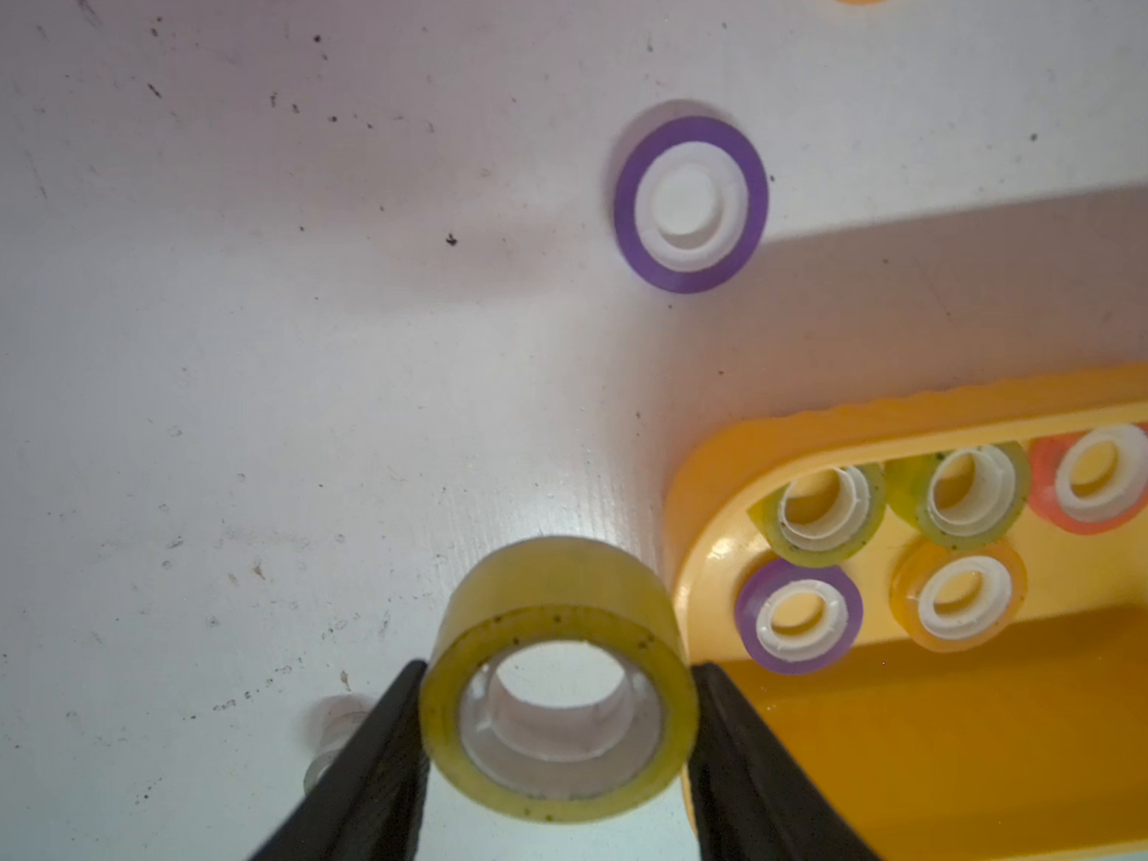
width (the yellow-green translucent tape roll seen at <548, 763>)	4 centimetres.
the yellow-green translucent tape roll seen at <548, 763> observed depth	10 centimetres.
